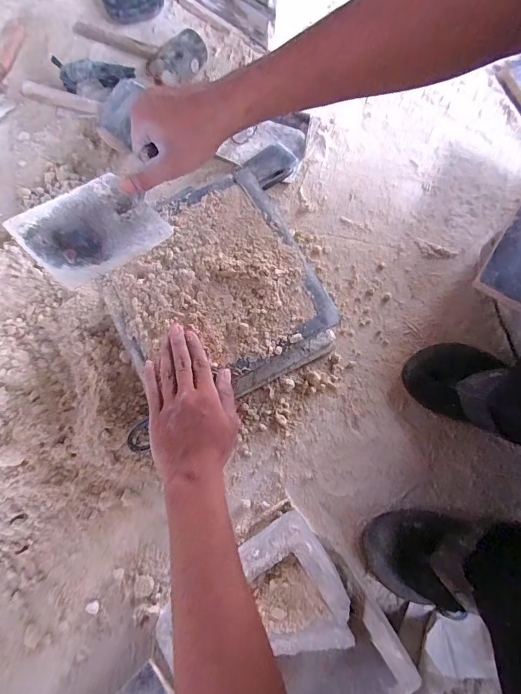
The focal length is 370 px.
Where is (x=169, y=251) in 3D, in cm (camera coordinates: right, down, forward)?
(-11.3, -11.8, 45.9)

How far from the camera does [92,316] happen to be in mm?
541

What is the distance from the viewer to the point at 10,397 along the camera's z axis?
0.53 m

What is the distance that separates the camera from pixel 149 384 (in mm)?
405

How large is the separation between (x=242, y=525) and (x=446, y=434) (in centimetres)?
30.7

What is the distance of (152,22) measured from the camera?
0.67 m

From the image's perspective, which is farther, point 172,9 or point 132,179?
point 172,9

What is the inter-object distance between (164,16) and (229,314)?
63.1 centimetres

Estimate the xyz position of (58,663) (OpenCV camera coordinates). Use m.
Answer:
(-0.254, 0.398, 0.465)

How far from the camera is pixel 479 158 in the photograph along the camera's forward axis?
623mm

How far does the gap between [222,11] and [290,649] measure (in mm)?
947

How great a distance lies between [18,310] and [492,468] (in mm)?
729

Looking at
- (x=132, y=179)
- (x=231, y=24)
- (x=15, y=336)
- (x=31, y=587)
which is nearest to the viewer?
(x=132, y=179)

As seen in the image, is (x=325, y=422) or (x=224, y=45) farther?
(x=224, y=45)

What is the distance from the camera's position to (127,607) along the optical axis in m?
0.48

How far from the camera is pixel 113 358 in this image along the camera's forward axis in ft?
1.74

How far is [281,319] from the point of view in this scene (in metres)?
0.43

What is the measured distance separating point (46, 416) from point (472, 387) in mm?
575

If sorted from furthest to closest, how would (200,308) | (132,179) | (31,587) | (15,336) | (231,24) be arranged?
1. (231,24)
2. (15,336)
3. (31,587)
4. (200,308)
5. (132,179)

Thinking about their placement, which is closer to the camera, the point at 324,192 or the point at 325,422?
the point at 325,422

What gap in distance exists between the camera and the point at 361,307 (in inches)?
22.34

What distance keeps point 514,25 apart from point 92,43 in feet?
2.44

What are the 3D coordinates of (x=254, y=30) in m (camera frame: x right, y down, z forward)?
(-0.010, -0.545, 0.637)
